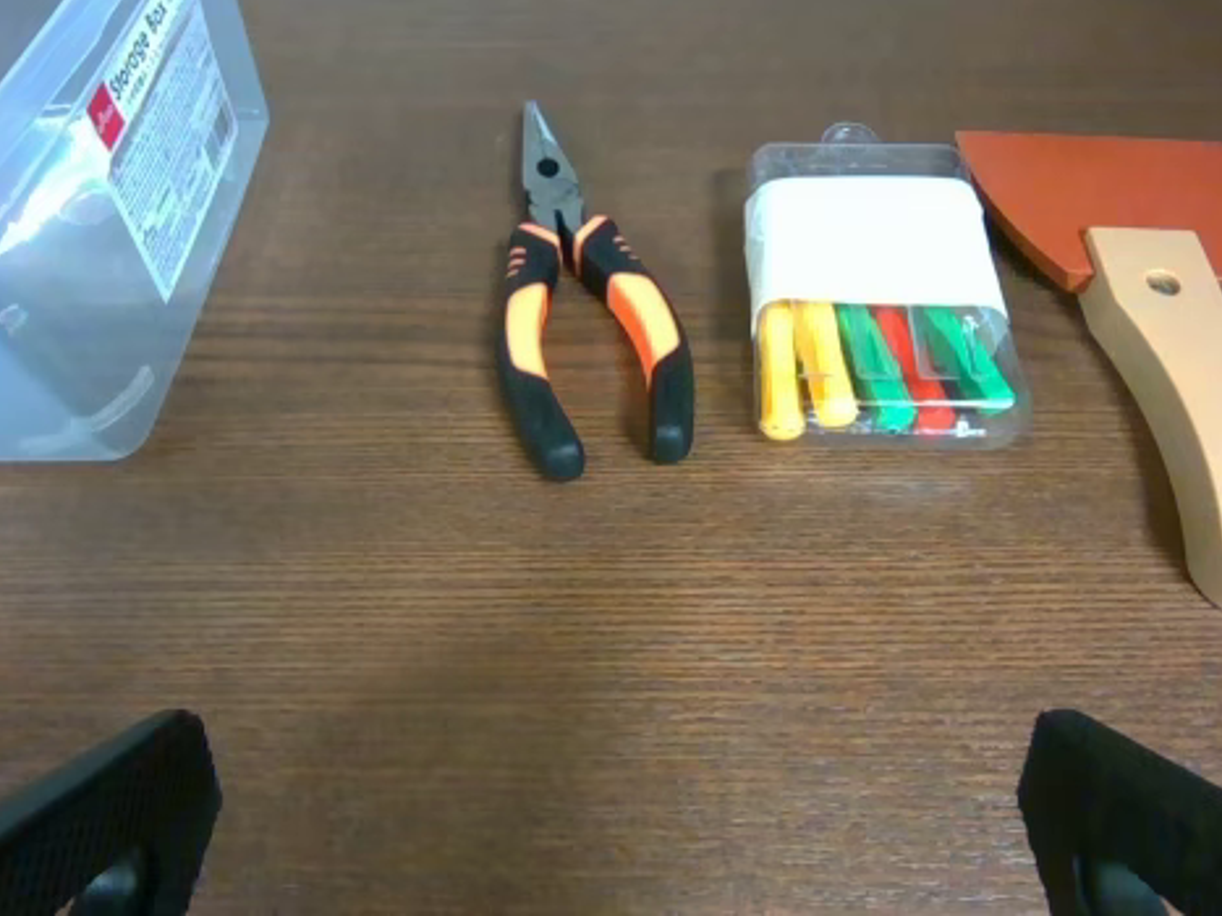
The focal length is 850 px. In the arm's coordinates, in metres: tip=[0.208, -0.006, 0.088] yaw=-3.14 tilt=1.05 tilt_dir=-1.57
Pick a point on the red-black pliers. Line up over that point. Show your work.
Red-black pliers: pixel (558, 239)
Going straight down, the gripper lands at: (603, 888)
Offset right in the image ≈ -0.018 m
Offset up in the image ≈ 0.190 m
Image right, in the arm's axes = (cos(yaw), sin(yaw)) = (cos(-3.14), sin(-3.14)) = (-1.000, -0.002)
Image up, in the arm's axes = (-sin(yaw), cos(yaw)) = (0.002, -1.000)
Move = offset right * image right + offset up * image up = -0.018 * (-1.000, -0.002) + 0.190 * (0.002, -1.000) = (0.018, -0.190) m
Target = tip + move = (0.208, -0.006) + (0.018, -0.190) = (0.226, -0.196) m
Distance to move = sqrt(0.018^2 + (-0.190)^2) = 0.191 m
Already lined up (within 0.02 m)? 0.191 >= 0.02, so no
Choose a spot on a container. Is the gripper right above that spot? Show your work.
Container: pixel (885, 349)
Going straight down, the gripper lands at: (603, 888)
Offset right in the image ≈ 0.075 m
Offset up in the image ≈ 0.130 m
Image right, in the arm's axes = (cos(yaw), sin(yaw)) = (cos(-3.14), sin(-3.14)) = (-1.000, -0.002)
Image up, in the arm's axes = (-sin(yaw), cos(yaw)) = (0.002, -1.000)
Move = offset right * image right + offset up * image up = 0.075 * (-1.000, -0.002) + 0.130 * (0.002, -1.000) = (-0.075, -0.130) m
Target = tip + move = (0.208, -0.006) + (-0.075, -0.130) = (0.133, -0.136) m
Distance to move = sqrt((-0.075)^2 + (-0.130)^2) = 0.150 m
Lined up (within 0.02 m)? 0.150 >= 0.02, so no
